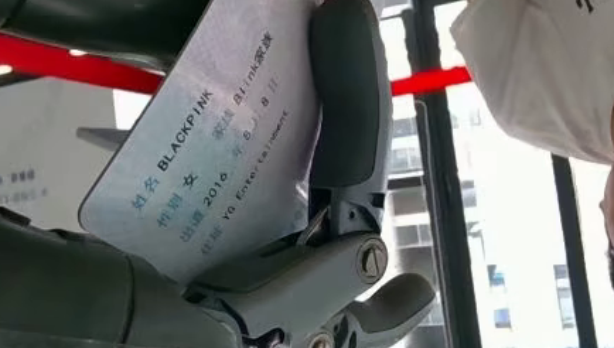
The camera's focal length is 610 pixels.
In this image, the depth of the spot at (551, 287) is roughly 266.2 centimetres.
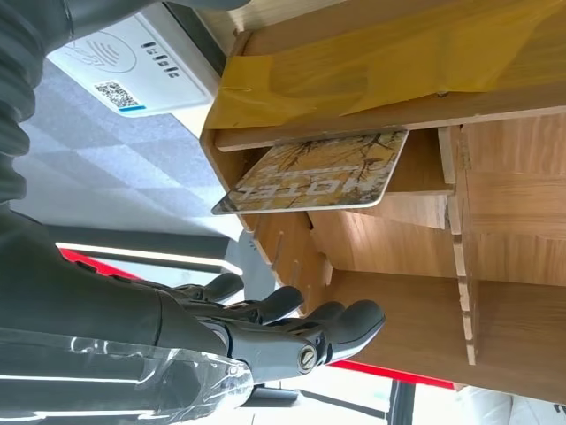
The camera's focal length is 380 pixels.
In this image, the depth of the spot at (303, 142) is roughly 15.0 centimetres.
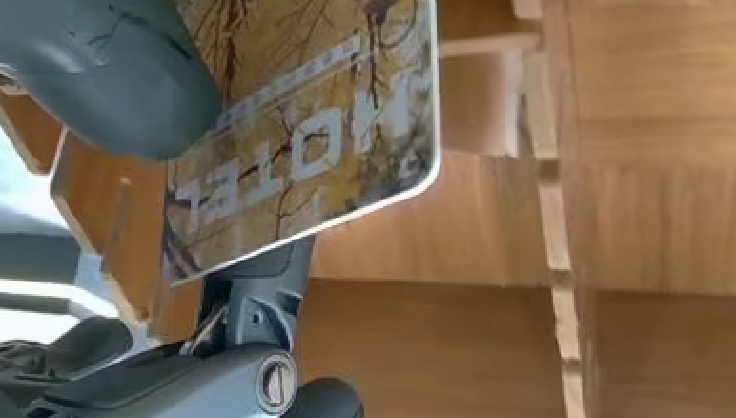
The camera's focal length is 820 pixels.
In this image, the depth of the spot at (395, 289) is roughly 28.2 centimetres.
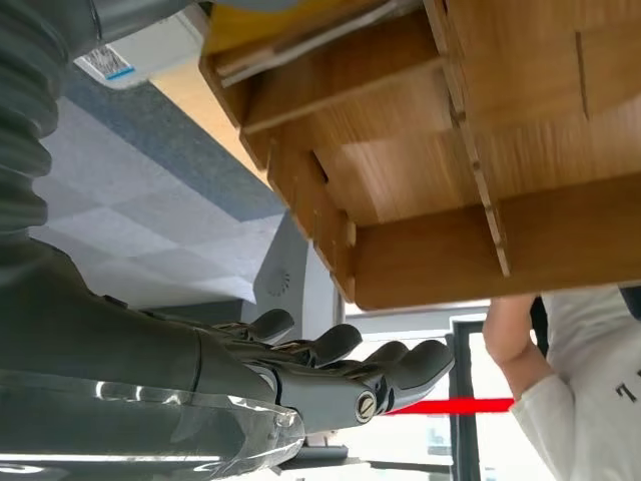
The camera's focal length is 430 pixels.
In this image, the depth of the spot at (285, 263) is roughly 134.8 centimetres.
